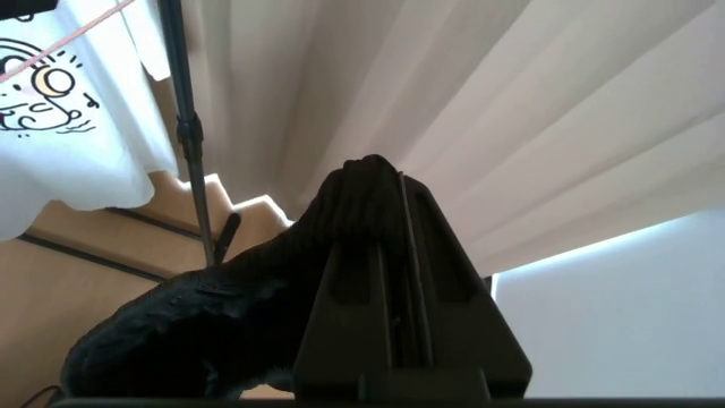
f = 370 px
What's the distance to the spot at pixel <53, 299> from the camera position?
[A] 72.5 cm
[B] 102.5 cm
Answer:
B
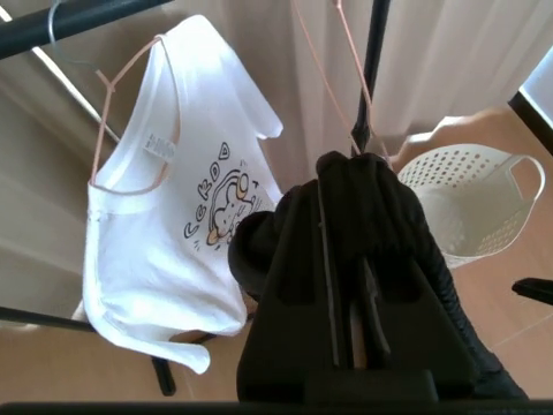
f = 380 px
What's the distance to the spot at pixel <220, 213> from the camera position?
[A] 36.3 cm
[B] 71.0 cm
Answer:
B
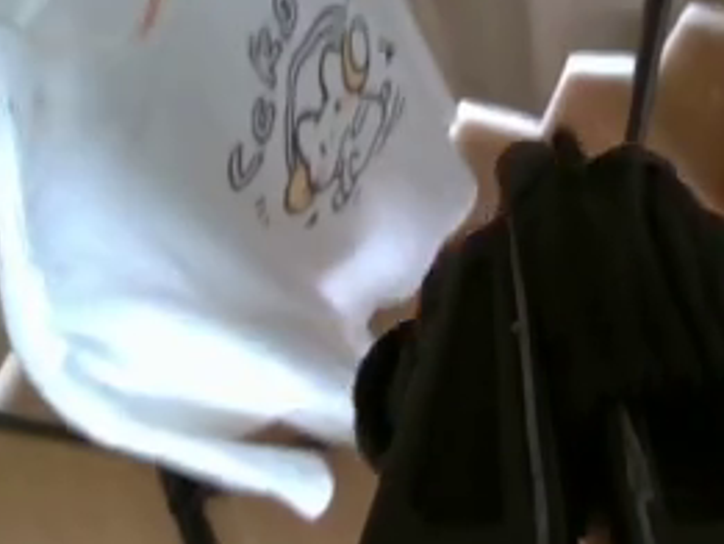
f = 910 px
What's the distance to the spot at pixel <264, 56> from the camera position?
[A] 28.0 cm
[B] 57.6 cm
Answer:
B
